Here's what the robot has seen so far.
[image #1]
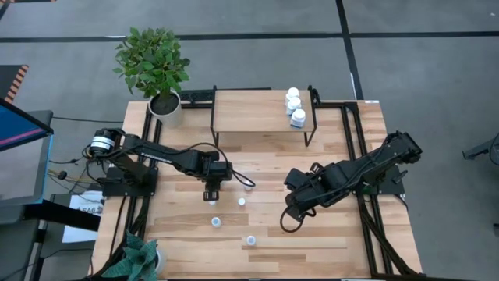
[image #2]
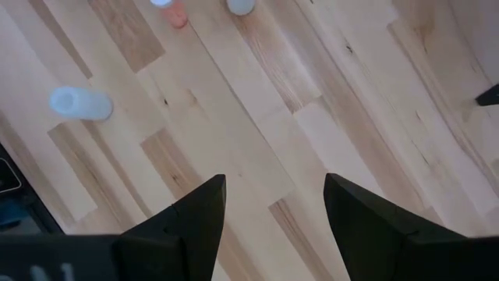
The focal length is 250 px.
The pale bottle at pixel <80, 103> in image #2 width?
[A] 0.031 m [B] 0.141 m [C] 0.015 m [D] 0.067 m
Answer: A
